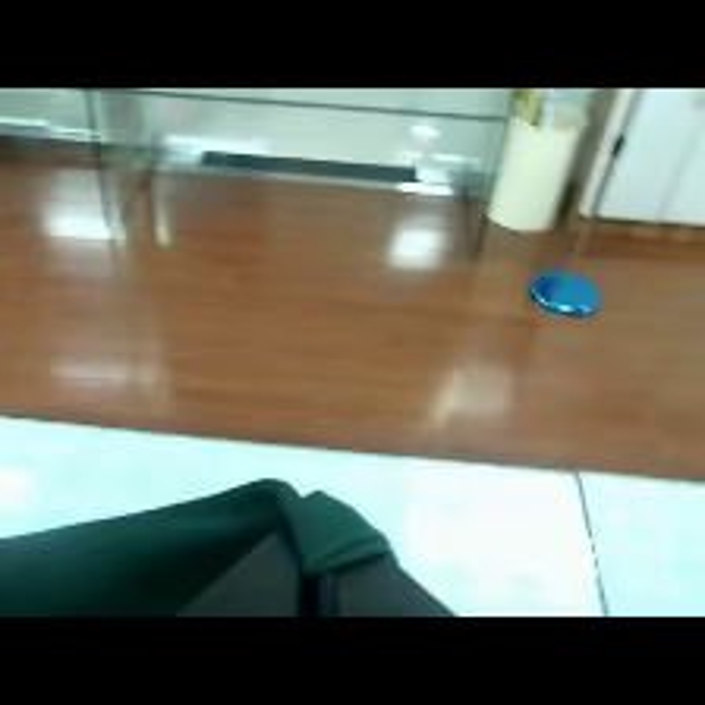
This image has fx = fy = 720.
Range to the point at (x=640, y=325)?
around 1.197 m
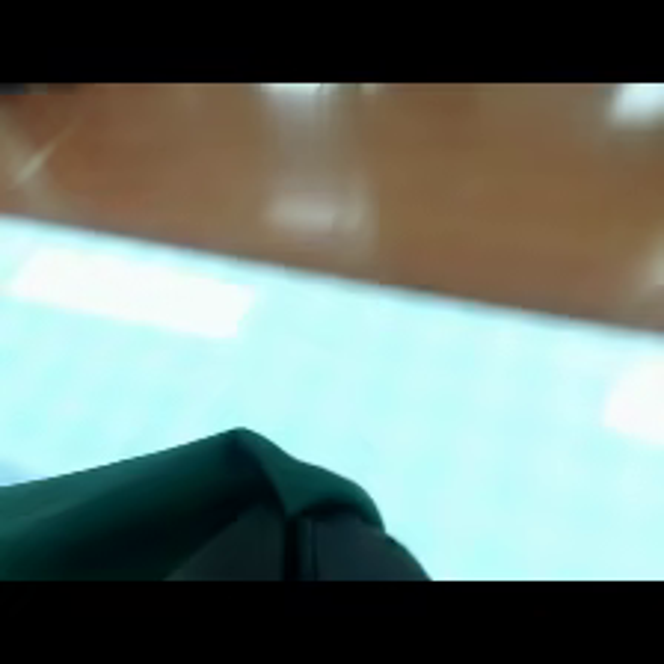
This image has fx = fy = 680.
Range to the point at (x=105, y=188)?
around 0.820 m
